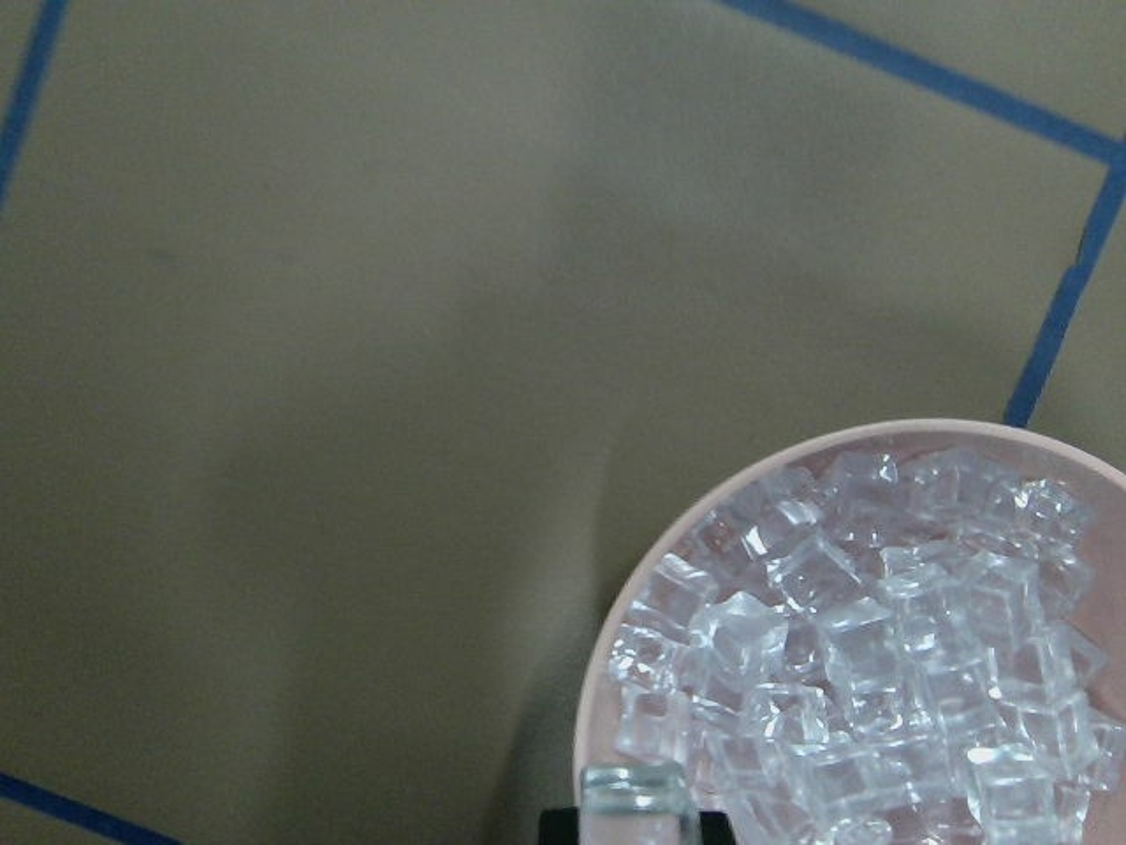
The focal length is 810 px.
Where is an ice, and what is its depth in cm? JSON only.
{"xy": [741, 629], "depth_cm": 27.1}
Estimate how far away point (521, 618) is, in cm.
32.9
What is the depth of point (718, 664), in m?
0.269
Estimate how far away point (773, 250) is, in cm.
31.8
